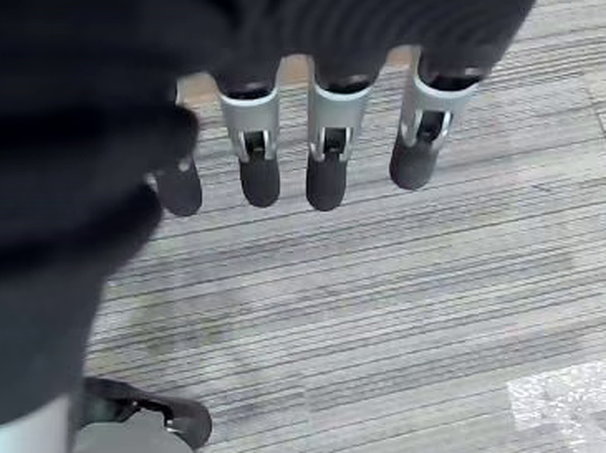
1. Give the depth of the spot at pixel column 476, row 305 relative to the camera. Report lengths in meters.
0.632 meters
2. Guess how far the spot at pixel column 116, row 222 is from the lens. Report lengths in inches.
2.5 inches
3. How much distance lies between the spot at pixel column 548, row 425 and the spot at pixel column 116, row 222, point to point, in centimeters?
65.2 centimeters
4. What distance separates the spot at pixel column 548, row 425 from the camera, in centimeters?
59.9 centimeters
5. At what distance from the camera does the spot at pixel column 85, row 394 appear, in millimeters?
524 millimeters
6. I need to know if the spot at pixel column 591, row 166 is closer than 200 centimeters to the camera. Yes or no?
yes
